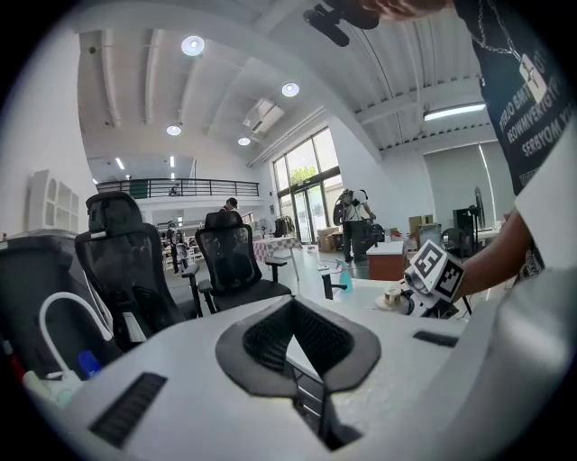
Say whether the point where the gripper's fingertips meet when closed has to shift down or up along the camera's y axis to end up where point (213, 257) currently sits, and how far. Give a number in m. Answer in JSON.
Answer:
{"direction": "down", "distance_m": 0.185}

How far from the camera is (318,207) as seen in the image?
17.512 feet

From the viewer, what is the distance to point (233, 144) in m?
6.26

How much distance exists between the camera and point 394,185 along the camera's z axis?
311.4cm

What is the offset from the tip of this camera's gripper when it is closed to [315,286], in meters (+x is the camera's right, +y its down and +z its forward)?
(0.374, 0.817, 1.830)

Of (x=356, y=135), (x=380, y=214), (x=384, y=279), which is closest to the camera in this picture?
(x=384, y=279)

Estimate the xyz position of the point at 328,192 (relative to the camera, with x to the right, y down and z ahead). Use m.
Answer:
(1.474, -1.397, 4.958)

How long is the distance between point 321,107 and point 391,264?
504.3cm

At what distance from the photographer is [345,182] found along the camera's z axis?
13.418 feet

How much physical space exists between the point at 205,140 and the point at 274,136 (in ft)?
11.36

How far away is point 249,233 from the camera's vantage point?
1.30 m

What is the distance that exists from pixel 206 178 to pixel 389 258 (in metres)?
7.07

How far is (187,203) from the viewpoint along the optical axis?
4929 millimetres

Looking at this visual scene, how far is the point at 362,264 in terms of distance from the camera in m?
2.65

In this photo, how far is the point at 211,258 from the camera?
1041 mm

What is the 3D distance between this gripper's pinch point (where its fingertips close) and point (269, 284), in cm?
109.3

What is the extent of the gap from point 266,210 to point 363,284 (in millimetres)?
6542

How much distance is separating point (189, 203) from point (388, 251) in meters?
6.60

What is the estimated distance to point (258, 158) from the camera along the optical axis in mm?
6294

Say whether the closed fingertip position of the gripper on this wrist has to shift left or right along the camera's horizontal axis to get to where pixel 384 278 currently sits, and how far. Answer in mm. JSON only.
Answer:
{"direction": "right", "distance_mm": 1133}

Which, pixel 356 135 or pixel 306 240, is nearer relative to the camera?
pixel 356 135

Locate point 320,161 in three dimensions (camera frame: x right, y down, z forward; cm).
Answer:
(120.4, -263.9, 493.9)

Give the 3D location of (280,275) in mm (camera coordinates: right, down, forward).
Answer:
(-174, 937, 2625)

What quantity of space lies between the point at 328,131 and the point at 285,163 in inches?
96.64

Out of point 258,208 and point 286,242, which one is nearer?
point 286,242

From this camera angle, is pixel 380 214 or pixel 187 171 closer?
pixel 380 214

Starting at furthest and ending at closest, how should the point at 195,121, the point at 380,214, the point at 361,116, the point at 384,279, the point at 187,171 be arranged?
the point at 187,171
the point at 195,121
the point at 380,214
the point at 361,116
the point at 384,279
